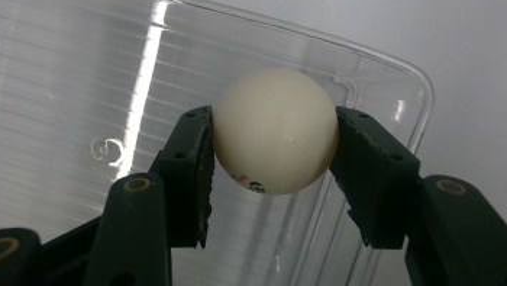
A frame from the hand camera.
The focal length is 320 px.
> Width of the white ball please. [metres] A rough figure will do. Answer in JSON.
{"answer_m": 0.03}
